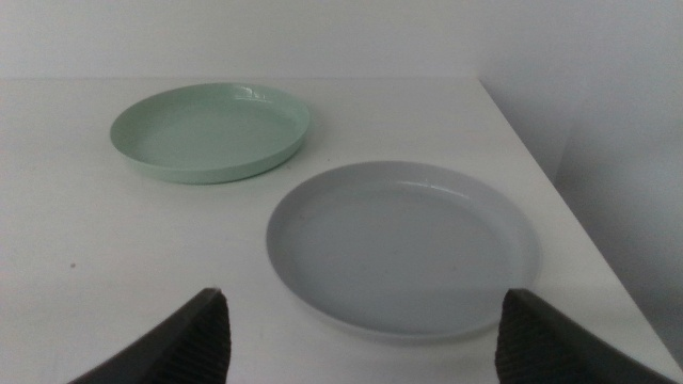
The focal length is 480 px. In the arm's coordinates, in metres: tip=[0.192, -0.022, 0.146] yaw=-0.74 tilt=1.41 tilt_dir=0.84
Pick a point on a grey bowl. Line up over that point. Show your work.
Grey bowl: at (400, 245)
Spot straight below the gripper: below the picture
Gap right in the picture: about 0.033 m
Gap up in the picture: about 0.198 m
Picture right, in the arm's axes = (cos(yaw), sin(yaw)) = (cos(-0.74), sin(-0.74)) = (0.738, -0.674)
Picture up, in the arm's axes = (-sin(yaw), cos(yaw)) = (0.674, 0.738)
Move = gap right * picture right + gap up * picture up = 0.033 * (0.738, -0.674) + 0.198 * (0.674, 0.738) = (0.158, 0.124) m
New position = tip + move = (0.192, -0.022) + (0.158, 0.124) = (0.350, 0.102) m
Distance to move = sqrt(0.158^2 + 0.124^2) = 0.201 m
Lined up before moving (within 0.02 m)? 0.201 >= 0.02, so no
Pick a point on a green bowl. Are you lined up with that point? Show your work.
Green bowl: at (210, 131)
Spot straight below the gripper: below the picture
Gap right in the picture: about -0.144 m
Gap up in the picture: about 0.371 m
Picture right, in the arm's axes = (cos(yaw), sin(yaw)) = (cos(-0.74), sin(-0.74)) = (0.738, -0.674)
Picture up, in the arm's axes = (-sin(yaw), cos(yaw)) = (0.674, 0.738)
Move = gap right * picture right + gap up * picture up = -0.144 * (0.738, -0.674) + 0.371 * (0.674, 0.738) = (0.144, 0.371) m
New position = tip + move = (0.192, -0.022) + (0.144, 0.371) = (0.336, 0.349) m
Distance to move = sqrt(0.144^2 + 0.371^2) = 0.398 m
Lined up (within 0.02 m)? 0.398 >= 0.02, so no
